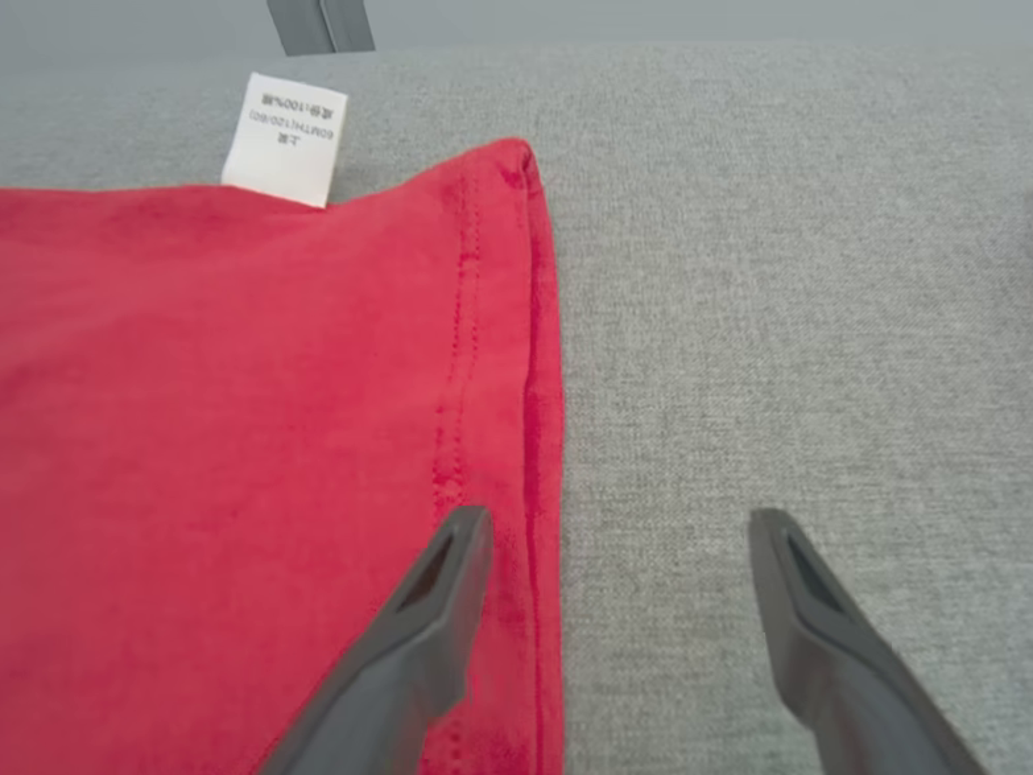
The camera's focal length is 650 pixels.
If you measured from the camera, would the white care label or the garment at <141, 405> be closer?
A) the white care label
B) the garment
B
